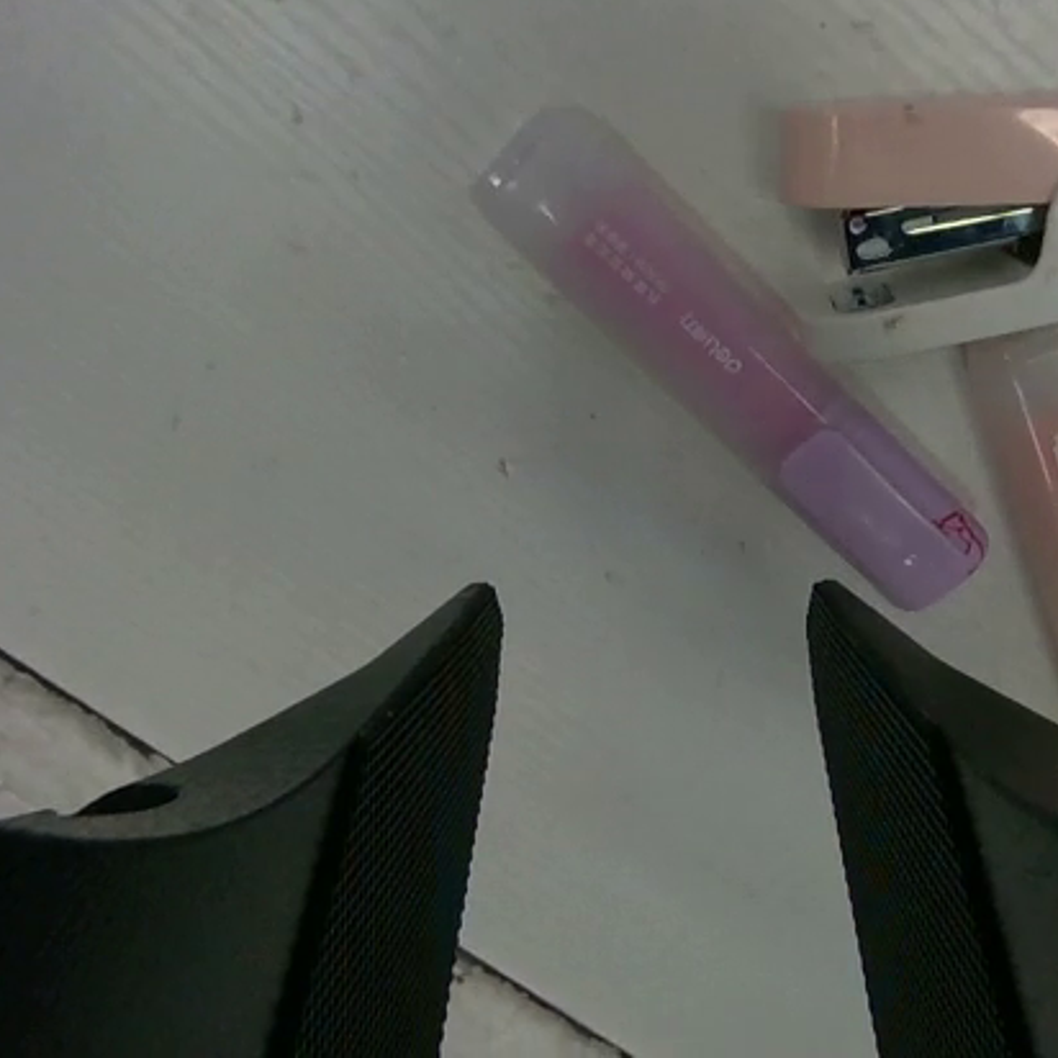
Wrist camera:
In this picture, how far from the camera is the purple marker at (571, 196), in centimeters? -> Somewhere near 18.0 centimeters.
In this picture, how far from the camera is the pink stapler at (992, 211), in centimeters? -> Somewhere near 16.1 centimeters.
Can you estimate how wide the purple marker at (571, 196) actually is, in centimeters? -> Approximately 2.4 centimeters.
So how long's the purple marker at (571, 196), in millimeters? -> Looks like 116 millimeters.
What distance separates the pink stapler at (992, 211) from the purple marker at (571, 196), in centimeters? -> Roughly 7.2 centimeters in a straight line.
